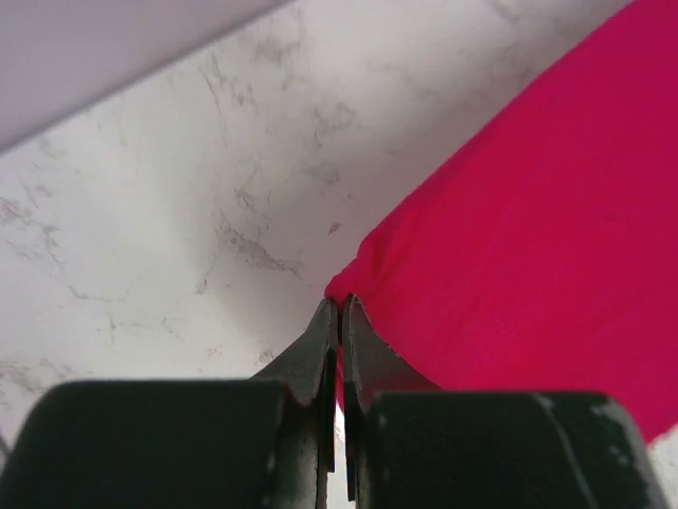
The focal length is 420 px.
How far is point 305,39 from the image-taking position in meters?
0.326

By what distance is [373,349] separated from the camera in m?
0.097

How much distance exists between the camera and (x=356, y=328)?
0.369 ft

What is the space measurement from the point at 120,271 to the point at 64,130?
113mm

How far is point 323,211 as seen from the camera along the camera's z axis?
326 mm

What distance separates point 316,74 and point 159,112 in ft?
0.407

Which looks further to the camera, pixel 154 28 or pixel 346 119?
pixel 346 119

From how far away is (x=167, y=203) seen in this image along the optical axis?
0.314m

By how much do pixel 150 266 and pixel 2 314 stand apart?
0.111m

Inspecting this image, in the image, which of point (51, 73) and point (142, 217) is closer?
point (51, 73)

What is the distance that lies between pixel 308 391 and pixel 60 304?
0.312 meters

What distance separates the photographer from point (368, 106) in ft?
1.083

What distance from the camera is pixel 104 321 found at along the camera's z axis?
30.9 cm

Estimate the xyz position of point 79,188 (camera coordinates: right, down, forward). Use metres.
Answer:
(-0.199, -0.051, 0.308)

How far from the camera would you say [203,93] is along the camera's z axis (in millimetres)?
318

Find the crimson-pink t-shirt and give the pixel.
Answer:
(530, 244)

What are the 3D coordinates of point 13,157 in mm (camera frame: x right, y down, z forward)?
(-246, -73, 304)
